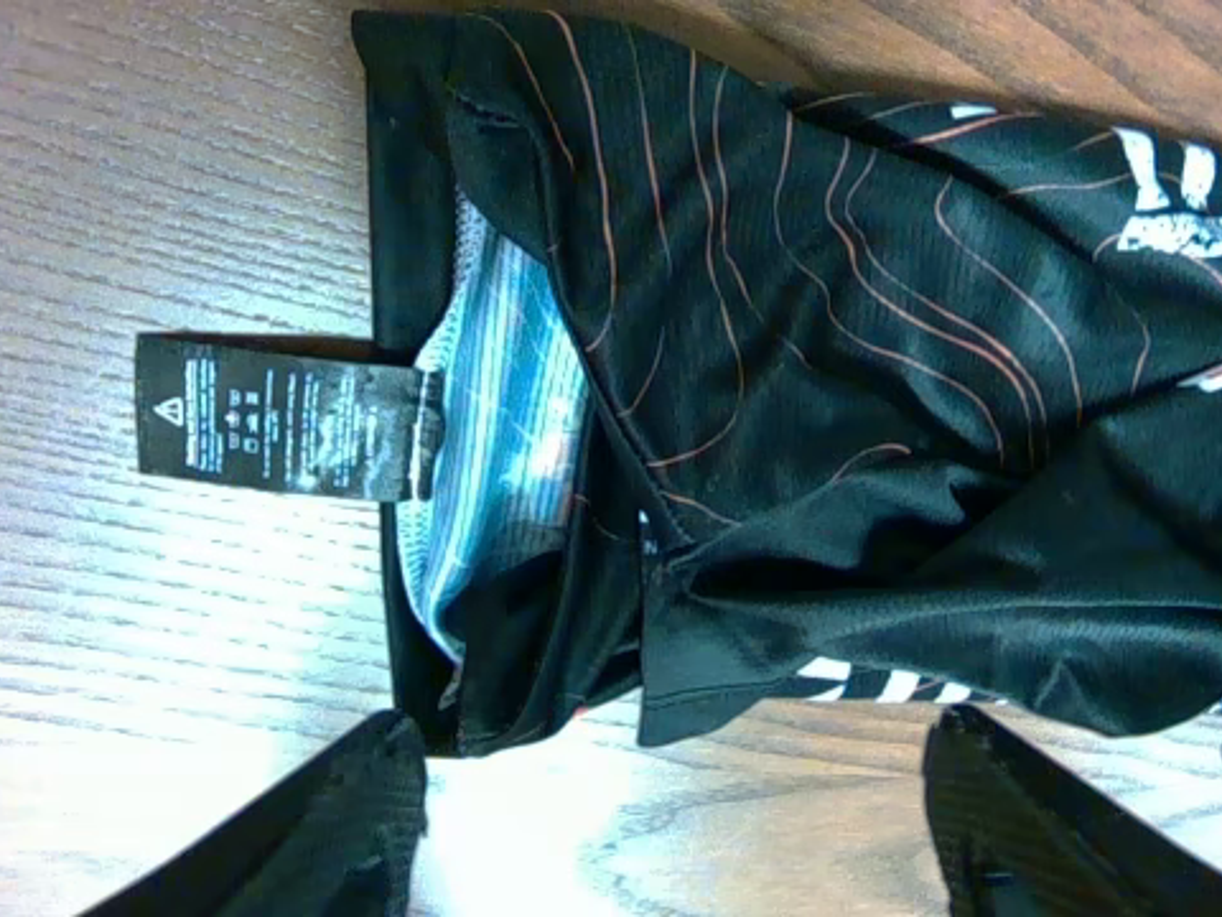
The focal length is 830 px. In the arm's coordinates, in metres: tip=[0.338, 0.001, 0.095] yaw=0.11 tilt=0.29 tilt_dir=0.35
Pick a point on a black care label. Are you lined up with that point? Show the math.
Black care label: pixel (278, 416)
Spot straight below the gripper: (548, 446)
Error right in the image: about -0.055 m
Error up in the image: about 0.011 m
Image right, in the arm's axes = (cos(yaw), sin(yaw)) = (cos(0.11), sin(0.11)) = (0.994, 0.110)
Image up, in the arm's axes = (-sin(yaw), cos(yaw)) = (-0.110, 0.994)
Move = error right * image right + error up * image up = -0.055 * (0.994, 0.110) + 0.011 * (-0.110, 0.994) = (-0.056, 0.005) m
Goal = tip + move = (0.338, 0.001) + (-0.056, 0.005) = (0.282, 0.006) m
Length of the move = sqrt((-0.056)^2 + 0.005^2) = 0.056 m
Lined up (within 0.02 m)? 0.056 >= 0.02, so no
